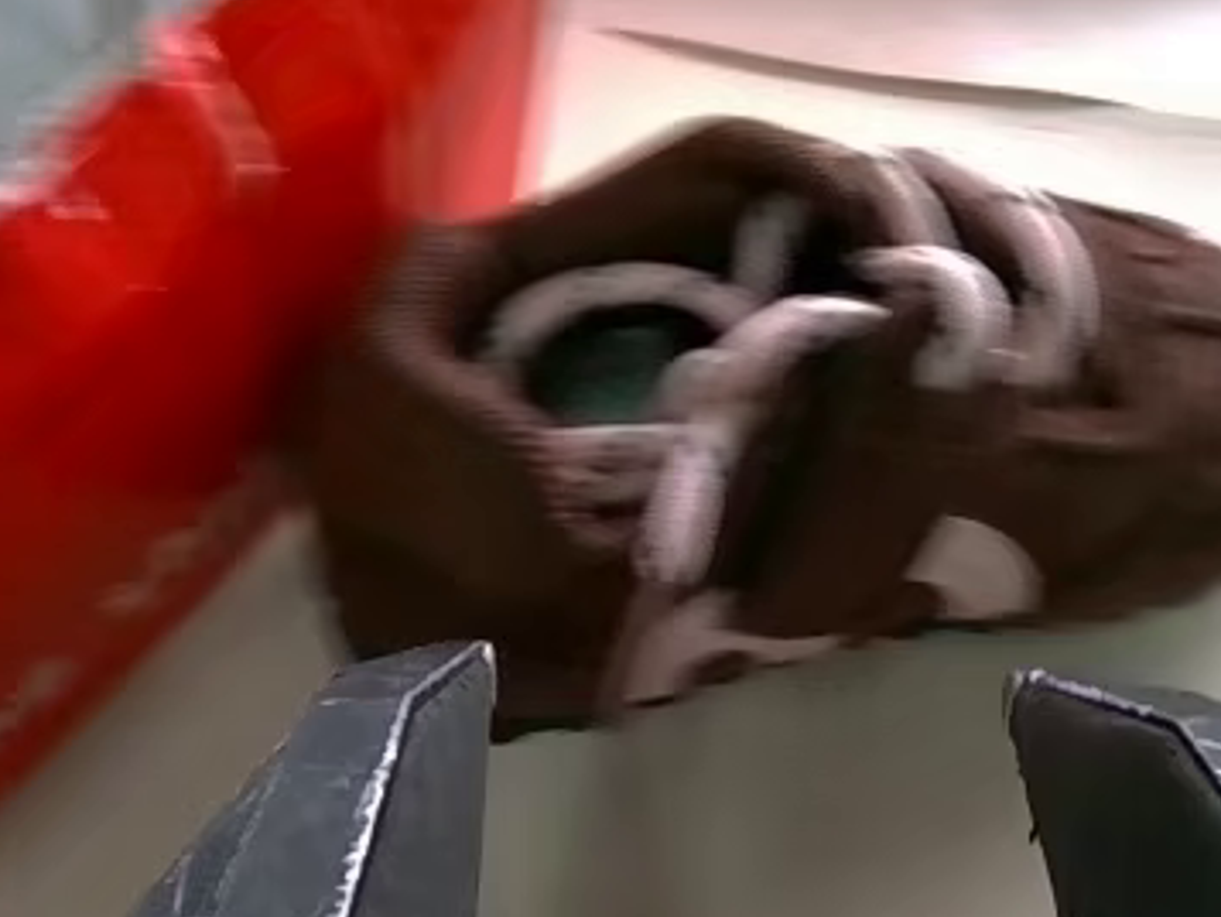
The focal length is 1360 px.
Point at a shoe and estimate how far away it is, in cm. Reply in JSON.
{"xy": [767, 395], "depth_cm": 13.1}
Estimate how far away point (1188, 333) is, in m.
0.17
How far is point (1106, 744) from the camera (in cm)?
8.9
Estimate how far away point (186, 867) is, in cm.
6.9
